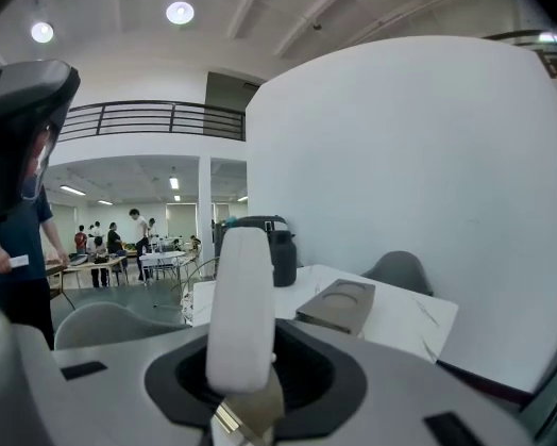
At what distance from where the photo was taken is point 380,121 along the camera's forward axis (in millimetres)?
1015

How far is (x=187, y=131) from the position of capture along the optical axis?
8.879 feet

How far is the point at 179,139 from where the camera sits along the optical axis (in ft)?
8.208

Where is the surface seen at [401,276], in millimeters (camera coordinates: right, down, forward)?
(747, 296, 830)

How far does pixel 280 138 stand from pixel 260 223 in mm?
1251

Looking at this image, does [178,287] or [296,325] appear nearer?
[296,325]

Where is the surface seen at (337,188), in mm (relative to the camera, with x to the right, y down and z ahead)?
(516, -300, 1391)

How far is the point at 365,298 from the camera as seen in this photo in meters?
0.338

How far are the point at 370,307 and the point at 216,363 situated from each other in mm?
436

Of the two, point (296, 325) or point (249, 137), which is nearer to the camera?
point (296, 325)

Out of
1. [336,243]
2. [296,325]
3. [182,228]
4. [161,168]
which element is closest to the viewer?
[296,325]

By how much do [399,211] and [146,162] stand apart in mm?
3832

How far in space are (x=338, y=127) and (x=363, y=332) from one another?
1.532 m

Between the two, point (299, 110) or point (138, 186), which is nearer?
point (299, 110)

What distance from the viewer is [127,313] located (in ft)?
1.038

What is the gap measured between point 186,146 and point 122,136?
124.7 centimetres

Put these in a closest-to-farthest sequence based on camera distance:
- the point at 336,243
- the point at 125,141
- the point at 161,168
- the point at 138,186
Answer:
the point at 336,243
the point at 125,141
the point at 161,168
the point at 138,186

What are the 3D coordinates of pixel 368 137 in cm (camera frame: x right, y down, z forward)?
(68.7, -65.0, 111.0)

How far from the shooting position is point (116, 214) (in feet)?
11.923

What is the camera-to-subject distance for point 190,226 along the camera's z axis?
468.4cm

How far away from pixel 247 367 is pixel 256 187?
287.5 centimetres

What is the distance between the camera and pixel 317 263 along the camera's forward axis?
5.252 feet

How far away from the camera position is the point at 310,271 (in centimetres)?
78.0
